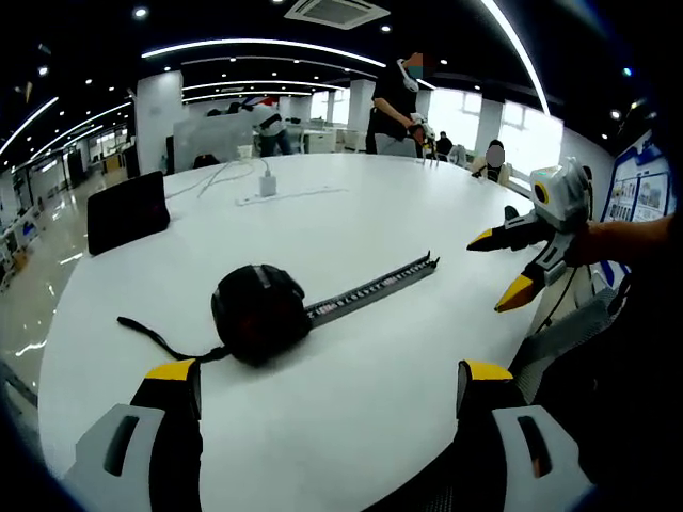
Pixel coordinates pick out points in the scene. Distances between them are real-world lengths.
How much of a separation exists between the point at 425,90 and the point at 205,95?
20.777 feet

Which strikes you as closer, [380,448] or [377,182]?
[380,448]

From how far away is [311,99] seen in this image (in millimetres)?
5497

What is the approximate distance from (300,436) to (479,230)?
0.612m

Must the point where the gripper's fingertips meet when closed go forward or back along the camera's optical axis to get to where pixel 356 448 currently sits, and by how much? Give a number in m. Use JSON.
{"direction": "forward", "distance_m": 0.025}

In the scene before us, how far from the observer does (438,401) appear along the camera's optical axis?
175 millimetres

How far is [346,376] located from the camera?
0.655 ft

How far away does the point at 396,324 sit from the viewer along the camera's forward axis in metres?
0.257

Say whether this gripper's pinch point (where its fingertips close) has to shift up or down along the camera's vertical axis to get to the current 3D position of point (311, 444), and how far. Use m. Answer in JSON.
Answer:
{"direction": "down", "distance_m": 0.093}

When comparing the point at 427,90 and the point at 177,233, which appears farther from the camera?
the point at 427,90

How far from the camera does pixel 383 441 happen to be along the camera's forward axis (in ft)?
0.479

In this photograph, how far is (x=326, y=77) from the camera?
5.130 meters

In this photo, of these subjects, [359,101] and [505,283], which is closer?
[505,283]

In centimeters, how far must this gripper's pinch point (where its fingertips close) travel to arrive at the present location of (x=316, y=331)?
13.0

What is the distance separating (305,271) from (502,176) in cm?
230.9

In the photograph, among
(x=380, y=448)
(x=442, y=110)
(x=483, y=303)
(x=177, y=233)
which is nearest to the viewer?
(x=380, y=448)

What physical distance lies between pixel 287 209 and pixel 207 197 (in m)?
0.261

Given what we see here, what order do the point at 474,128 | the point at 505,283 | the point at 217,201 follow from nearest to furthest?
the point at 505,283
the point at 217,201
the point at 474,128

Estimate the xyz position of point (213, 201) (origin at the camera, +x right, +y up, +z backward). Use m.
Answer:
(-0.322, 0.158, -0.524)

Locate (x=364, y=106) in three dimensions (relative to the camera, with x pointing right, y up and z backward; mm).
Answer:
(792, 4277, -5169)

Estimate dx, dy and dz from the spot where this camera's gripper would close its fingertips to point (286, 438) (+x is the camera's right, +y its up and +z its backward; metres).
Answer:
(-0.045, -0.090, -0.027)

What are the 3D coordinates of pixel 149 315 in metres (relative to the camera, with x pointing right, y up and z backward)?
(-0.243, -0.071, -0.216)

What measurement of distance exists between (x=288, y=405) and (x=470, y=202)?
0.886 meters

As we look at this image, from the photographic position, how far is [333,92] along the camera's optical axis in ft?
17.975

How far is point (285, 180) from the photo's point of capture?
68.7 centimetres

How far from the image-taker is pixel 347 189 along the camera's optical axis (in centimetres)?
65.2

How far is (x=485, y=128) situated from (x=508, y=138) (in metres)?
0.638
